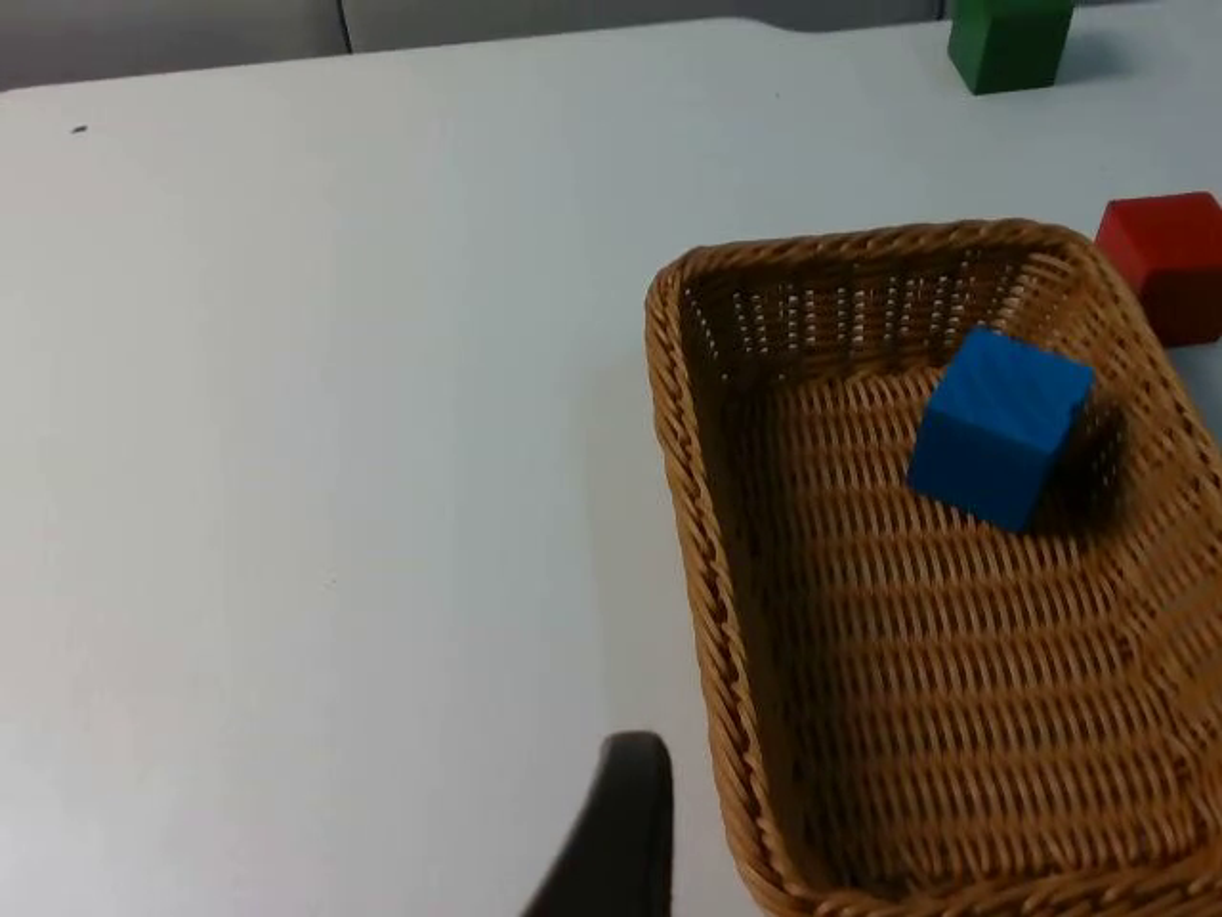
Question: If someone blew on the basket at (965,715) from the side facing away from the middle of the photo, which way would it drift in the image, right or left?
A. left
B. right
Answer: A. left

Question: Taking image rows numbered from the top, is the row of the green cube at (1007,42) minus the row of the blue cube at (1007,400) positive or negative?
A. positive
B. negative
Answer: B. negative

